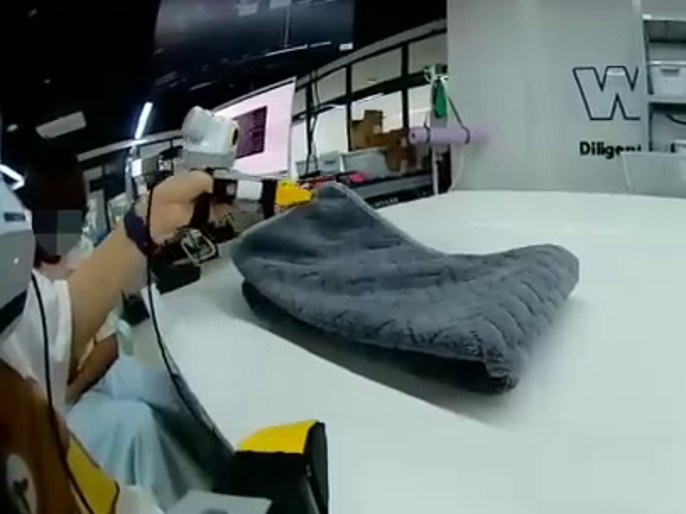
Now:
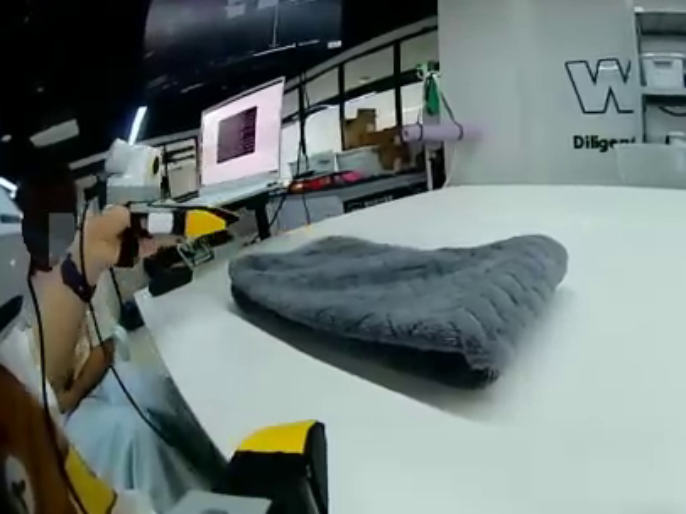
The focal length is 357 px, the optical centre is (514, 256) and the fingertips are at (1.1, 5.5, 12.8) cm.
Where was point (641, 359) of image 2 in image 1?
[650, 366]
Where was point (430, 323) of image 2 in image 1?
[451, 332]
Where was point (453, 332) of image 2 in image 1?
[475, 341]
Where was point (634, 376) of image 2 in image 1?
[643, 383]
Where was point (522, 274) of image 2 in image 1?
[537, 283]
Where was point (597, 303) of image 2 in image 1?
[608, 311]
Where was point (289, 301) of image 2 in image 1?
[302, 303]
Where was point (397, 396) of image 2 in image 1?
[412, 400]
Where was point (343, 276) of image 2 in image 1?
[357, 279]
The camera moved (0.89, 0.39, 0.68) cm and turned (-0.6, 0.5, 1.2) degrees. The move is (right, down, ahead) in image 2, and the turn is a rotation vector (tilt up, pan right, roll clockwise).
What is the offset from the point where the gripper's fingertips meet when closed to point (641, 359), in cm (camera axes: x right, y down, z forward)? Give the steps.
Match in image 1: (650, 366)
Lens distortion: too large to triangulate
Depth: about 20.5 cm
Right of the camera: about 7.8 cm
Down from the camera: about 6.4 cm
Offset = (right, down, depth) - fingertips = (7.8, 6.4, 20.5) - (1.1, 5.5, 12.8) = (6.7, 0.9, 7.7) cm
Would the fingertips close on that exact spot? no
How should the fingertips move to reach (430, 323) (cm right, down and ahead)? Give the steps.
Match in image 1: (451, 332)
Lens distortion: too large to triangulate
Depth: about 18.9 cm
Right of the camera: about -4.6 cm
Down from the camera: about 3.7 cm
Offset = (right, down, depth) - fingertips = (-4.6, 3.7, 18.9) - (1.1, 5.5, 12.8) = (-5.7, -1.8, 6.1) cm
Would the fingertips close on that exact spot? no
